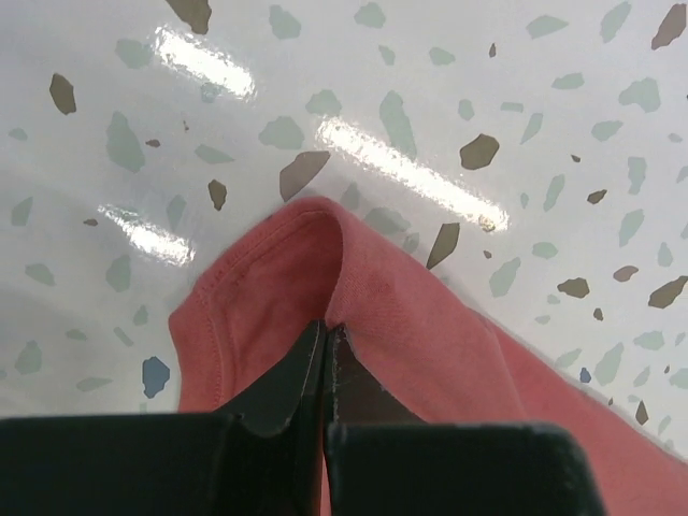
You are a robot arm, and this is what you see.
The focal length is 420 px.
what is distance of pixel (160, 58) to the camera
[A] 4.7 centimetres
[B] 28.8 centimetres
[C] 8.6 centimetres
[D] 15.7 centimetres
D
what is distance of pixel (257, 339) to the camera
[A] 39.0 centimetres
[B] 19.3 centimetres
B
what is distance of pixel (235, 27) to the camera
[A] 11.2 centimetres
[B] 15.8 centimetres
B
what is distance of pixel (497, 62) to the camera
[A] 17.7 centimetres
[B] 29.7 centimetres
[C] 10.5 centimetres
A
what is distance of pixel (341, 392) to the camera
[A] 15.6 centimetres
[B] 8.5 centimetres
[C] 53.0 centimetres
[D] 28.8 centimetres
B
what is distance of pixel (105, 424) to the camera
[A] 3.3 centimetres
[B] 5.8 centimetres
A
